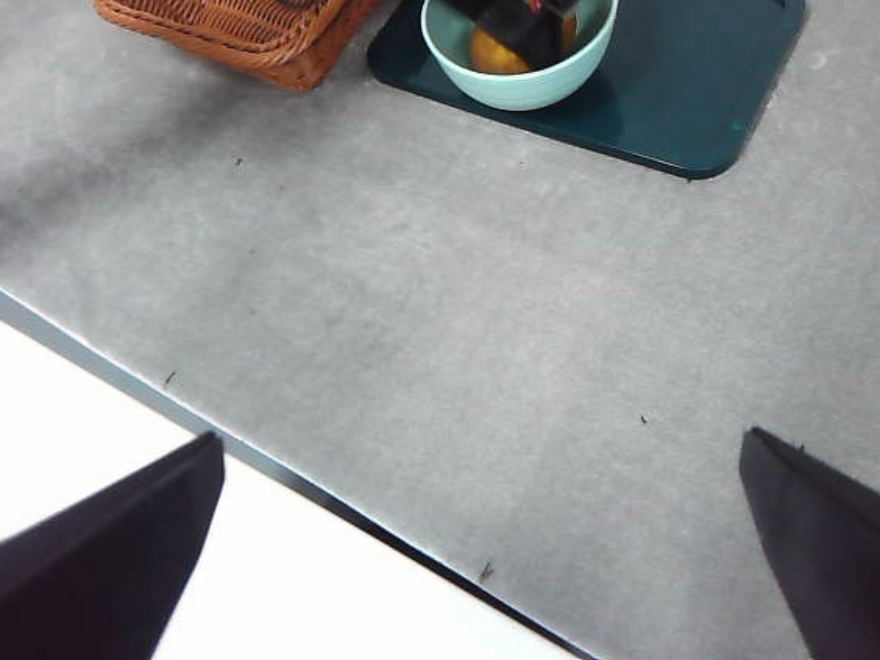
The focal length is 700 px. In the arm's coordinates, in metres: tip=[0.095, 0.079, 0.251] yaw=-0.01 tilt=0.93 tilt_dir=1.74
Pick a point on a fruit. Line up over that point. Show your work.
Fruit: pixel (496, 55)
Going straight down, the gripper lands at: (598, 607)
Offset right in the picture ≈ -0.034 m
Offset up in the picture ≈ 0.303 m
Picture right, in the arm's axes = (cos(yaw), sin(yaw)) = (cos(-0.01), sin(-0.01)) = (1.000, -0.010)
Picture up, in the arm's axes = (-sin(yaw), cos(yaw)) = (0.010, 1.000)
Move = offset right · picture right + offset up · picture up = -0.034 · (1.000, -0.010) + 0.303 · (0.010, 1.000) = (-0.031, 0.303) m
Target = tip + move = (0.095, 0.079) + (-0.031, 0.303) = (0.064, 0.382) m
Distance to move = √((-0.031)² + 0.303²) = 0.305 m
Lined up before moving (within 0.02 m)? 0.305 ≥ 0.02, so no
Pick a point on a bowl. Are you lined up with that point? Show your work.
Bowl: pixel (550, 74)
Going straight down, the gripper lands at: (598, 607)
Offset right in the picture ≈ -0.001 m
Offset up in the picture ≈ 0.264 m
Picture right, in the arm's axes = (cos(yaw), sin(yaw)) = (cos(-0.01), sin(-0.01)) = (1.000, -0.010)
Picture up, in the arm's axes = (-sin(yaw), cos(yaw)) = (0.010, 1.000)
Move = offset right · picture right + offset up · picture up = -0.001 · (1.000, -0.010) + 0.264 · (0.010, 1.000) = (0.002, 0.264) m
Target = tip + move = (0.095, 0.079) + (0.002, 0.264) = (0.097, 0.343) m
Distance to move = √(0.002² + 0.264²) = 0.264 m
Lined up (within 0.02 m)? 0.264 ≥ 0.02, so no
